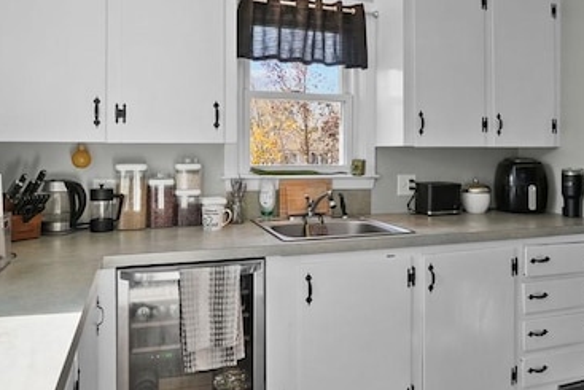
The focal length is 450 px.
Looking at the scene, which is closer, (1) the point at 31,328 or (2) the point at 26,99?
(1) the point at 31,328

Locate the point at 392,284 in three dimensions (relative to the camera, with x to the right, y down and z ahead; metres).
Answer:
(0.45, 0.39, 2.14)

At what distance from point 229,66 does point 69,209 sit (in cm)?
103

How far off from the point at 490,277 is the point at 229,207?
136cm

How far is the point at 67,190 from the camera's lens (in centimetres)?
210

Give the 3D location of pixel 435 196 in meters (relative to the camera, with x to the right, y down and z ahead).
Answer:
(0.84, 0.00, 2.74)

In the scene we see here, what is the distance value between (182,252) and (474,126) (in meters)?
1.85

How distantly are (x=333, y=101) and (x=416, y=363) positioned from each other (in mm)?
1506

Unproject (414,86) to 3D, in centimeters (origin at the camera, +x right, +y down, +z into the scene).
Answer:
(68, -61, 252)

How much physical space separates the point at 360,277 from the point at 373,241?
172mm

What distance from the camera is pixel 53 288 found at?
131 centimetres

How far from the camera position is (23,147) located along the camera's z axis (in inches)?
85.0

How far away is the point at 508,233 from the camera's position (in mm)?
2322

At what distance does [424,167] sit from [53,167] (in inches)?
85.0

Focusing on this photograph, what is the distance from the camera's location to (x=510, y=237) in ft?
7.71

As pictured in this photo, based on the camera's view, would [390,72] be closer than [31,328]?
No

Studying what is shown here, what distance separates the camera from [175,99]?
2.09m

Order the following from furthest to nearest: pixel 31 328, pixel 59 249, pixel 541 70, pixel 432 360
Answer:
pixel 541 70 → pixel 432 360 → pixel 59 249 → pixel 31 328

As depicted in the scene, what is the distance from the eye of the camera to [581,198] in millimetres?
2734

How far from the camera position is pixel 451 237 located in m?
2.22

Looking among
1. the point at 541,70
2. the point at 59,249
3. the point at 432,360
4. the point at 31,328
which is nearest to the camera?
the point at 31,328

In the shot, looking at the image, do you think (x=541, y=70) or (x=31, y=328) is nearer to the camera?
(x=31, y=328)

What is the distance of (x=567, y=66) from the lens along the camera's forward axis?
9.18ft
